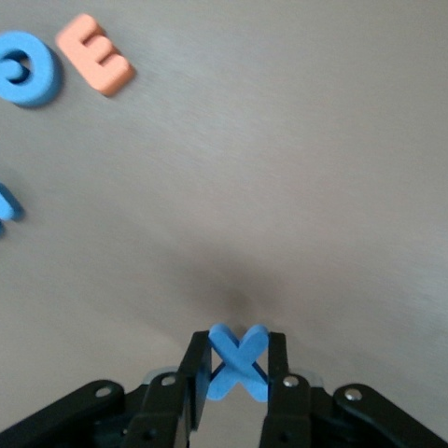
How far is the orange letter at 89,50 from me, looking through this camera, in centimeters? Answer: Approx. 16.5 centimeters.
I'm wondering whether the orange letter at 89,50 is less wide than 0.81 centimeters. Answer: No.
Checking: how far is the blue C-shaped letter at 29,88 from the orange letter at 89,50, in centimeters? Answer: Approx. 3.3 centimeters.
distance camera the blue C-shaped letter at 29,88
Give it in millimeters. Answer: Approx. 167 millimeters.
